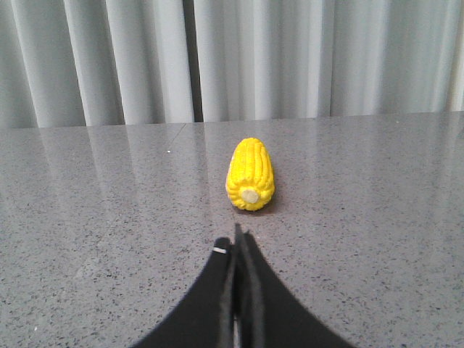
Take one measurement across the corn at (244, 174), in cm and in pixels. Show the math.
True size ≈ 4.8 cm
Endpoints: (228, 174), (272, 174)
Size in pixels = 272 - 228 = 44 px
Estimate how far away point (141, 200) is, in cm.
41.1
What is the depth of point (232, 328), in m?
0.07
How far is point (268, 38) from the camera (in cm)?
68.9
